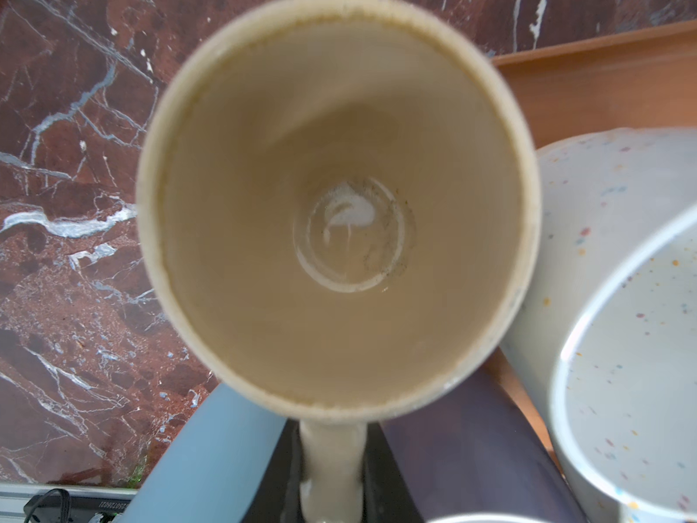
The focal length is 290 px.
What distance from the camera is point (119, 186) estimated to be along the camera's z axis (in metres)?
0.162

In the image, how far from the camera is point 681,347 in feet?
0.368

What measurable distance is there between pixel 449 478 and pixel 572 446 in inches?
2.01

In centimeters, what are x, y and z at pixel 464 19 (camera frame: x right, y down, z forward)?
(4.9, -9.6, 12.7)

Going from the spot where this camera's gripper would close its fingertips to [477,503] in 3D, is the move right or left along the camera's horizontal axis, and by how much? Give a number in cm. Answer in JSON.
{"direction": "right", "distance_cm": 4.9}

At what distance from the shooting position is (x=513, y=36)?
12.8 centimetres

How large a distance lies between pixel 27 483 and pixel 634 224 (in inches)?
18.75

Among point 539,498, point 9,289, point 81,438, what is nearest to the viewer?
point 539,498

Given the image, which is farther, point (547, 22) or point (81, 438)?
point (81, 438)

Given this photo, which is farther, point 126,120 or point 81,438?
point 81,438

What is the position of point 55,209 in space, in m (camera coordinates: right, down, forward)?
(-0.180, -0.029, 0.170)

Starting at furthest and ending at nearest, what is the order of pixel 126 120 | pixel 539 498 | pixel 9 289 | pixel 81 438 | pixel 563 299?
pixel 81 438, pixel 9 289, pixel 126 120, pixel 539 498, pixel 563 299

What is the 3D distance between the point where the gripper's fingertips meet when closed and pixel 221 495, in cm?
4.7

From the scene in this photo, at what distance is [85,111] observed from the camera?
0.488 feet

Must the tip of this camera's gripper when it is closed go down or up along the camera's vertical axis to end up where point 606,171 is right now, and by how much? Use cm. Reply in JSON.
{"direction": "up", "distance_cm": 7.1}

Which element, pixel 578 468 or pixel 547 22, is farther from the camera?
pixel 547 22

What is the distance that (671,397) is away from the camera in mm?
105

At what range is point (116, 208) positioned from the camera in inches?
6.56

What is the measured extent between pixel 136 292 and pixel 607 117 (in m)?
0.268

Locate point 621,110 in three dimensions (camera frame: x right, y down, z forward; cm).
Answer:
(11.6, -6.0, 13.2)

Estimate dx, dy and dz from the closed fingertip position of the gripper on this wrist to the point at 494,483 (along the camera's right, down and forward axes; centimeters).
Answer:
(5.6, 2.2, 1.2)

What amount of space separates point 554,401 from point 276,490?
6.6cm

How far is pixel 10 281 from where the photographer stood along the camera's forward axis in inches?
7.48

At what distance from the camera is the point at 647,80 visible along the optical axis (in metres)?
0.127

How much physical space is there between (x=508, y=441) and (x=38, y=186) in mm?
276

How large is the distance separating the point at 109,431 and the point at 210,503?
0.692ft

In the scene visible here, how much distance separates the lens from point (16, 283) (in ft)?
0.625
